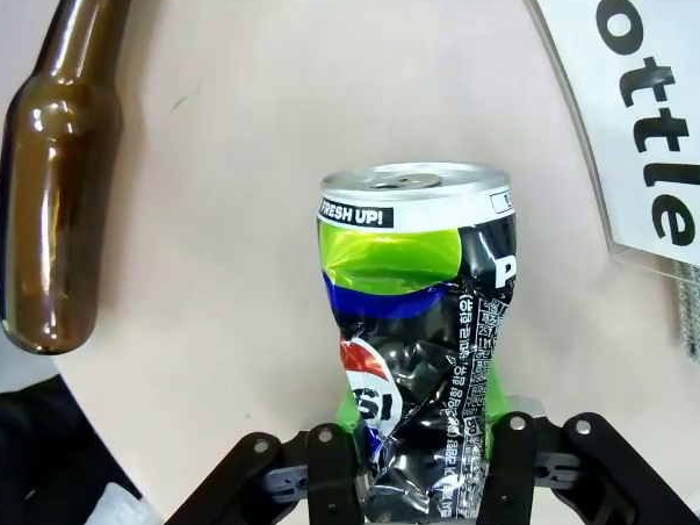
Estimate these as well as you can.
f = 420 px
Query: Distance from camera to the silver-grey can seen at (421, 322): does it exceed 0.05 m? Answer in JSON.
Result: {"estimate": true}
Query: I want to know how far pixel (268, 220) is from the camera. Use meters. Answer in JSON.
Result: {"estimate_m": 0.159}
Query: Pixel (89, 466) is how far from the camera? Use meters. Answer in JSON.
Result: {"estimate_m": 0.516}
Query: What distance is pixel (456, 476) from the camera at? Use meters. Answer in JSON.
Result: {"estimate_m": 0.106}
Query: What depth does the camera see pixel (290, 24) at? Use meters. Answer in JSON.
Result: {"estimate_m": 0.135}
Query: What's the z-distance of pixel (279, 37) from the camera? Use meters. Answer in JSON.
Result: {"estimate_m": 0.137}
